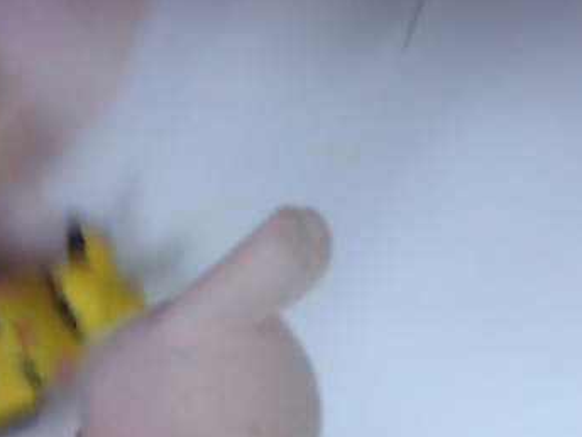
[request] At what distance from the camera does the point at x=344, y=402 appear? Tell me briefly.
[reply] From where the picture was taken, the point at x=344, y=402 is about 10.3 in away.
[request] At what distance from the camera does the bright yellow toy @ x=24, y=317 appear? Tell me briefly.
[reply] From where the picture was taken, the bright yellow toy @ x=24, y=317 is about 9.5 in away.
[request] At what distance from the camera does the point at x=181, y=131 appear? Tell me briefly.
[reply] From where the picture was taken, the point at x=181, y=131 is about 10.4 in away.
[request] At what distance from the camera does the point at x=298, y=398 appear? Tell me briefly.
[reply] From where the picture was taken, the point at x=298, y=398 is about 3.6 in away.
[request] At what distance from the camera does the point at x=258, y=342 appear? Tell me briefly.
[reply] From where the picture was taken, the point at x=258, y=342 is about 3.6 in away.
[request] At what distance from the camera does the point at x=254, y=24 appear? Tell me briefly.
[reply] From where the picture was taken, the point at x=254, y=24 is about 10.3 in away.
